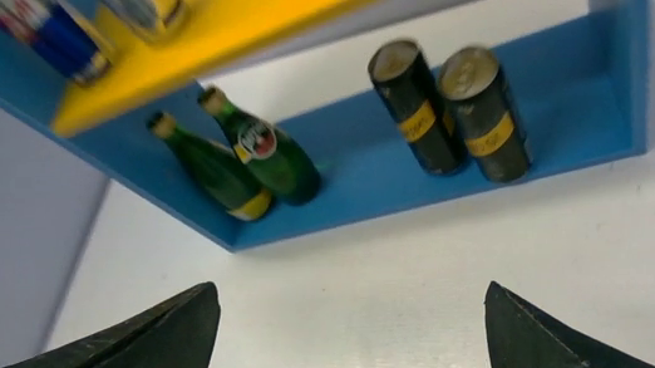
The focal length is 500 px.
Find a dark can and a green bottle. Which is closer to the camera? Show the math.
Dark can: at (402, 78), depth: about 44.4 cm
Green bottle: at (212, 166), depth: about 57.4 cm
Comparison: 44.4 < 57.4
Answer: dark can
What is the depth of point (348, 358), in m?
0.522
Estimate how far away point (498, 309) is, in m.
0.133
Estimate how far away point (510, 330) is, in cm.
12.1
